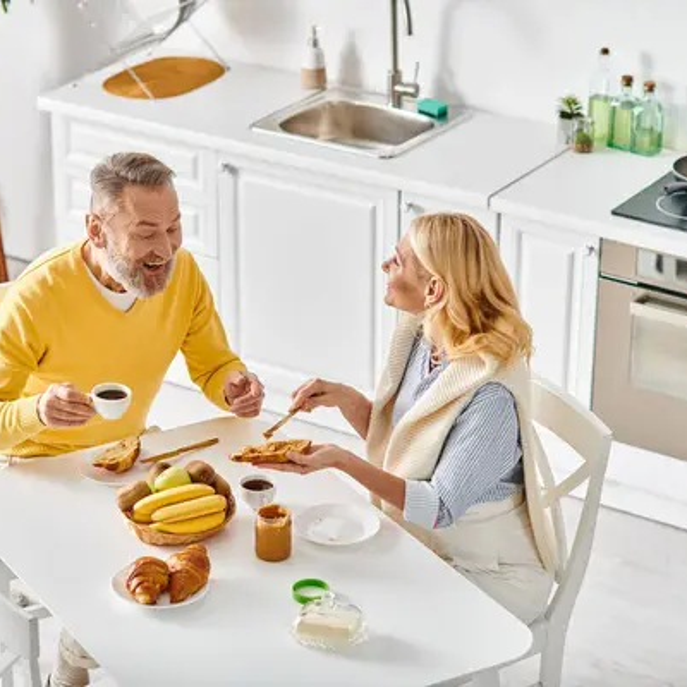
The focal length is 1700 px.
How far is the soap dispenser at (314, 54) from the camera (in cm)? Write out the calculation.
Edges: (313, 25), (313, 90)
Physical span ≈ 18.6 cm
Span in the image = 90 - 25 = 65 px
Depth = focal length * physical span / span in the image = 1700 * 18.6 / 65 = 486.5 cm
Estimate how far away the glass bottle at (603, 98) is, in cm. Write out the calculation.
Edges: (604, 47), (596, 148)
Physical span ≈ 26.6 cm
Span in the image = sqrt((604 - 596)^2 + (148 - 47)^2) = 101 px
Depth = focal length * physical span / span in the image = 1700 * 26.6 / 101 = 447.7 cm
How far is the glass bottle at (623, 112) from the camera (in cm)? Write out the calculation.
Edges: (626, 74), (620, 150)
Physical span ≈ 19.8 cm
Span in the image = sqrt((626 - 620)^2 + (150 - 74)^2) = 76 px
Depth = focal length * physical span / span in the image = 1700 * 19.8 / 76 = 442.9 cm
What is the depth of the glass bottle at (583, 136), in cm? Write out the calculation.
Edges: (583, 116), (582, 153)
Physical span ≈ 9.7 cm
Span in the image = sqrt((583 - 582)^2 + (153 - 116)^2) = 37 px
Depth = focal length * physical span / span in the image = 1700 * 9.7 / 37 = 445.7 cm
